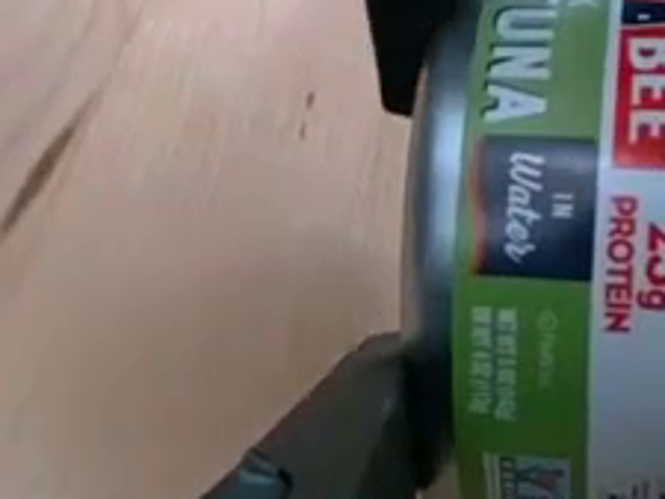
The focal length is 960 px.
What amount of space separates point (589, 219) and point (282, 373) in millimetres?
84

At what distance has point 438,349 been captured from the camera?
0.298ft

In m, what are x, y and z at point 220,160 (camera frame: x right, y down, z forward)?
(-0.019, -0.016, 0.172)

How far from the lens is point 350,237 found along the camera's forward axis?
0.178 meters

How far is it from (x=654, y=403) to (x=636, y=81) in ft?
0.098

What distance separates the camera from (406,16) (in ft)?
0.321

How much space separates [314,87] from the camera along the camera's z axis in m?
0.190

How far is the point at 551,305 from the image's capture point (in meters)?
0.086

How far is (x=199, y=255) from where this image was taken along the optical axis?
162 mm

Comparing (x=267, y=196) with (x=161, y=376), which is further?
(x=267, y=196)

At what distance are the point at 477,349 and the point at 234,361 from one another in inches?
2.92

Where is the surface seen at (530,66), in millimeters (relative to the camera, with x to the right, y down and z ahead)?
(19, -18, 90)

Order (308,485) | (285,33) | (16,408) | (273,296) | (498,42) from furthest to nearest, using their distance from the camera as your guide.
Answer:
(285,33)
(273,296)
(16,408)
(498,42)
(308,485)

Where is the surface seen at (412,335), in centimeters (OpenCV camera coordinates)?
(0.8, 0.8, 9.3)

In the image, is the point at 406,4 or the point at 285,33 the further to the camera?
the point at 285,33

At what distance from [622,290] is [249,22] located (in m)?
0.124

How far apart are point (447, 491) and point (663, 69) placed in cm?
4.7

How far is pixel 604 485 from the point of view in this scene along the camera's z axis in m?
0.090

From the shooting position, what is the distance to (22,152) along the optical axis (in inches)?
6.19

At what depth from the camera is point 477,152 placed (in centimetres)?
8.9

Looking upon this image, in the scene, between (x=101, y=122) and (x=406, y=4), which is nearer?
(x=406, y=4)

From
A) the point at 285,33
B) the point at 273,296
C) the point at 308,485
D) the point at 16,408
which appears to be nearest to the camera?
the point at 308,485
